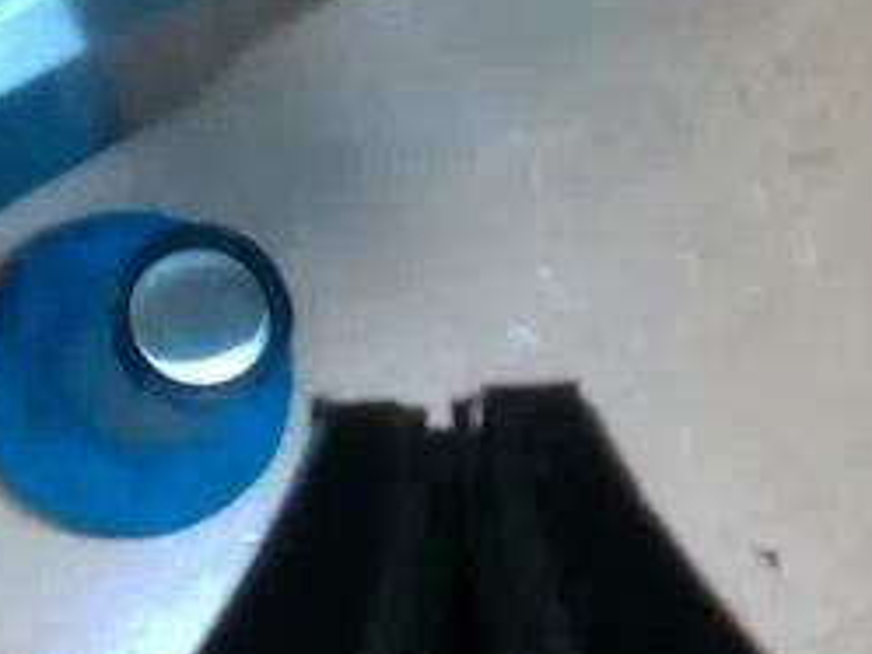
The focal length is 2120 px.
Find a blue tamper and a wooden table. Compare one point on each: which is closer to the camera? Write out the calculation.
Blue tamper: pixel (127, 368), depth ≈ 26.8 cm
Wooden table: pixel (723, 250), depth ≈ 36.9 cm
Comparison: 26.8 < 36.9
Closer: blue tamper
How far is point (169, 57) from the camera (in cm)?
31.6
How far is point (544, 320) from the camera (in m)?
0.358
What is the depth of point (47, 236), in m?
0.330
